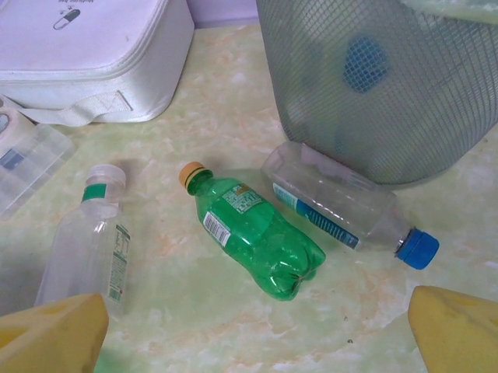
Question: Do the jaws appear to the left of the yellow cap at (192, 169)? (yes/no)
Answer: no

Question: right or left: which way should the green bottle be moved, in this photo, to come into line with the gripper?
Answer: left

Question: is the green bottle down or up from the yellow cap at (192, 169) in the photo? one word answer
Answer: down

